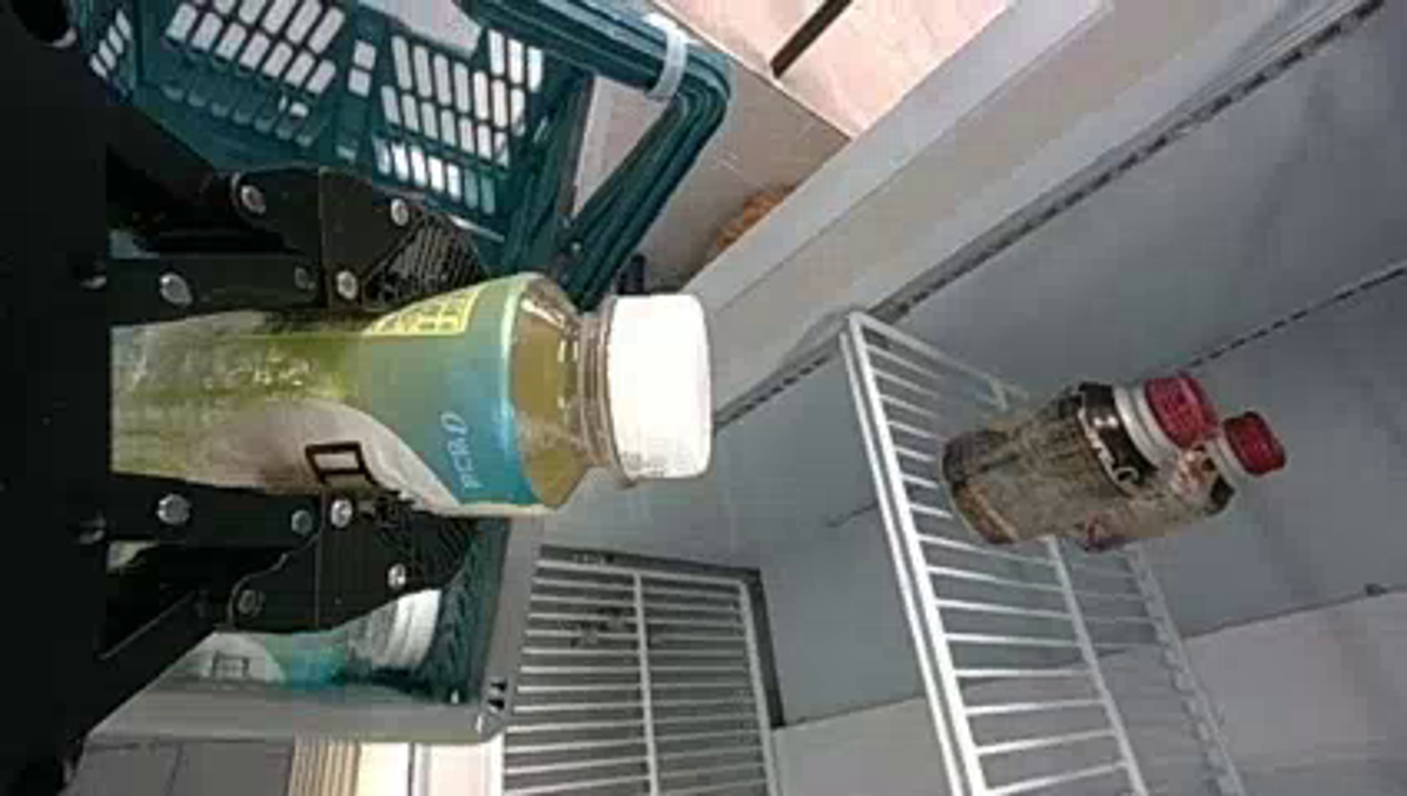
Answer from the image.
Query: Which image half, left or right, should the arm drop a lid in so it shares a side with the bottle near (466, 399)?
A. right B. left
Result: B
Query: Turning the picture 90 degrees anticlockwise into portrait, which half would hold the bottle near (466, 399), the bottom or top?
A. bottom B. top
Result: A
